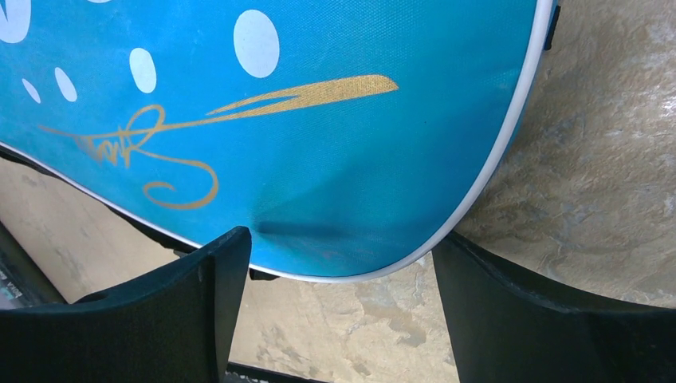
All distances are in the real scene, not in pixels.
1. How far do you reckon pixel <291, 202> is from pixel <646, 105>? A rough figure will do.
0.12 metres
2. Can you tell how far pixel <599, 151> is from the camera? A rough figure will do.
0.11 metres
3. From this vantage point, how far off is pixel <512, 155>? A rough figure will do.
0.12 metres
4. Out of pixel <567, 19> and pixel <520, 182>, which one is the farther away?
pixel <520, 182>
